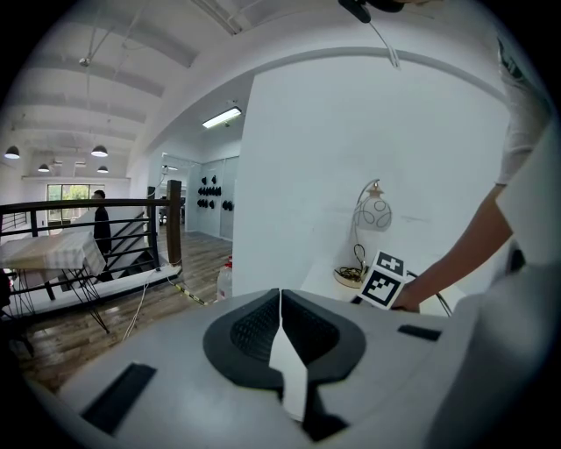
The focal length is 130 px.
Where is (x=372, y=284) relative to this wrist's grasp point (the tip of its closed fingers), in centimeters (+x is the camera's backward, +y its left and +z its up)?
(-7.8, -15.0, -5.1)

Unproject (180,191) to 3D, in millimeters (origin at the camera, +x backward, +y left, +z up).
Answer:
(-1482, 1326, 425)

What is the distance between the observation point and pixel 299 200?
2.233 feet

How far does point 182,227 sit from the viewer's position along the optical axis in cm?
437.1

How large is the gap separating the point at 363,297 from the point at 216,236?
4.292m

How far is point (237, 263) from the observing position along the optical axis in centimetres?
89.6

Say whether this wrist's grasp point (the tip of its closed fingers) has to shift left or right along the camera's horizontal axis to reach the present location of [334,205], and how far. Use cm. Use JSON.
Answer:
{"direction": "right", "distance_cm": 25.3}

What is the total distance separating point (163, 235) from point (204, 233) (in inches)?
51.70

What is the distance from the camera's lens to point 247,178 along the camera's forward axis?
80.5 centimetres

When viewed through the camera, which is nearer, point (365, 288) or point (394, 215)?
point (365, 288)

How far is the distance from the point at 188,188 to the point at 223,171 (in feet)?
4.819

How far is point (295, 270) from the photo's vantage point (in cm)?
71.7

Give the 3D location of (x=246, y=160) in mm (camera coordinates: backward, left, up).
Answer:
(-801, 219, 410)

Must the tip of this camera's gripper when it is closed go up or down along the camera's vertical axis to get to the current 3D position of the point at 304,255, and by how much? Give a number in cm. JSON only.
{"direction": "down", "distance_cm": 11.8}

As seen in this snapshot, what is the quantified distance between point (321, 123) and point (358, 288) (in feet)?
2.668

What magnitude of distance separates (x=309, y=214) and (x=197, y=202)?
473.8 centimetres

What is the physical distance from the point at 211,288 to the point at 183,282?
40.7 centimetres

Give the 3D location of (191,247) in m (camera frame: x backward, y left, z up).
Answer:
(-2.720, 2.068, -0.561)

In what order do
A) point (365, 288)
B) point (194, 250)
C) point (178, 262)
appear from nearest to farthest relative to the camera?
point (365, 288) < point (178, 262) < point (194, 250)

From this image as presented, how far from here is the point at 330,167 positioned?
1.980 feet

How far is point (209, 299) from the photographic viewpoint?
128.0 cm

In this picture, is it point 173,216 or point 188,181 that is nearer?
point 173,216

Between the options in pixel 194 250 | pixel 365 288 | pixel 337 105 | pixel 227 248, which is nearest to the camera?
pixel 365 288

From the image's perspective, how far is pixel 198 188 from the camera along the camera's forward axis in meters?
4.123

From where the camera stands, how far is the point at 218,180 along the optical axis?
368.1 centimetres

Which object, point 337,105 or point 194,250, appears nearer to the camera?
point 337,105

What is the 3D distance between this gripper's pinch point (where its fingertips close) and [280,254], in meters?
0.652
